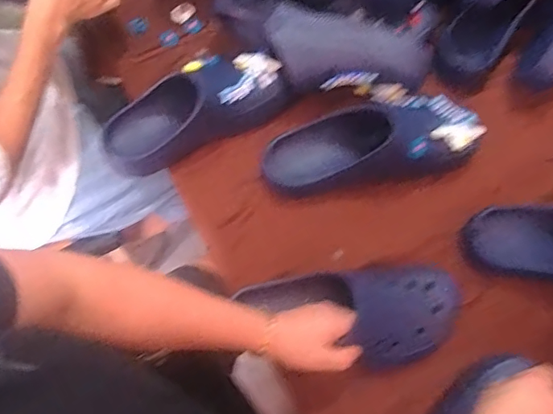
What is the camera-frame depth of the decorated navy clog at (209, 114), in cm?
68.1
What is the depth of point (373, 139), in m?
0.628
